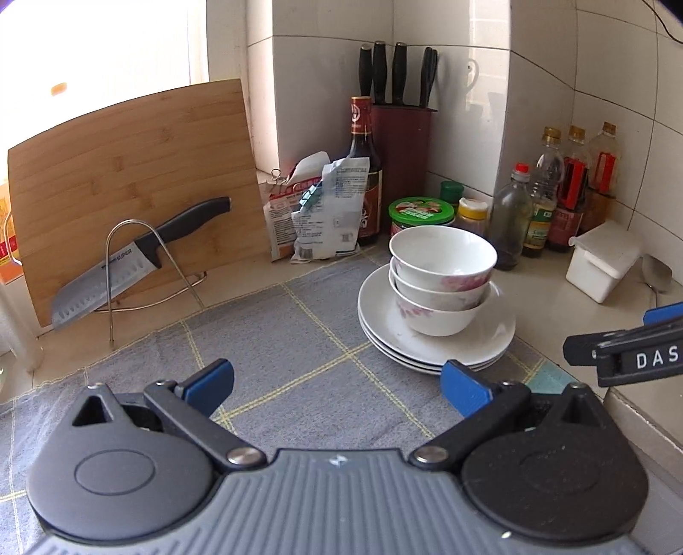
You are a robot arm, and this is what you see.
* **camera range to the knife at (141,255) (centimeters):** 32.9
* **Distance (the board at (127,170), the grey cloth at (273,341)) (centimeters):** 27.9
* **depth order the grey cloth at (273,341) vs the point at (488,239) - farther:** point at (488,239)
* **true distance the point at (457,153) to the knife at (141,255) (centimeters):** 50.5
* **the point at (428,116) / the point at (416,361) distance (centimeters):** 40.8
* **the point at (488,239) distance from the point at (134,209) (centimeters):** 51.1
* **3D dist the point at (488,89) to the point at (445,135) (centimeters):** 12.4
* **the board at (127,170) depth from viewpoint (centimeters):** 31.0
